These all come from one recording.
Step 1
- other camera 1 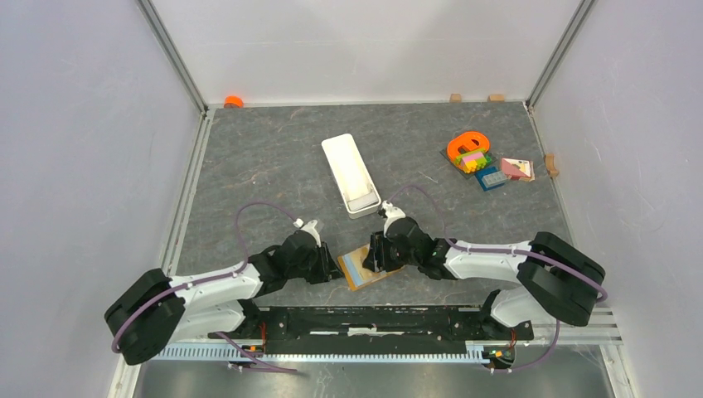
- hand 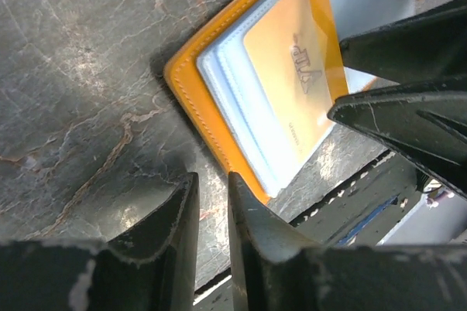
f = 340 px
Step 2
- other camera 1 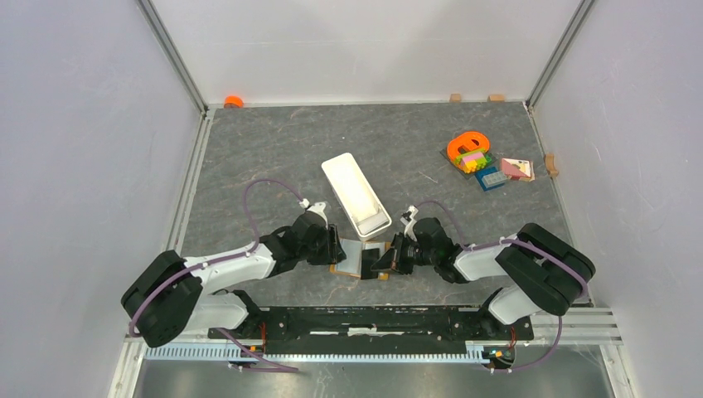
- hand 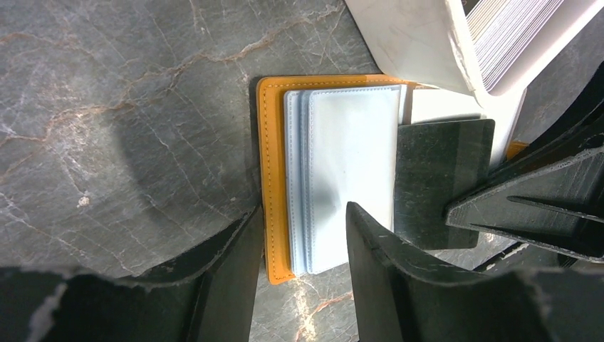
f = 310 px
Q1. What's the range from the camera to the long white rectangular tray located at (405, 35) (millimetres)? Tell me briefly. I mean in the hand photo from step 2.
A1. Depth: 121 mm.

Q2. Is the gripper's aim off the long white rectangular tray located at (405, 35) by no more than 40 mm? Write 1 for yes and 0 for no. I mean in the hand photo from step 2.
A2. 0

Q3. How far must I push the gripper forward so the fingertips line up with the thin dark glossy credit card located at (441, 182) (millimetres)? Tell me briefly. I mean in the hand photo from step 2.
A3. Around 30 mm forward.

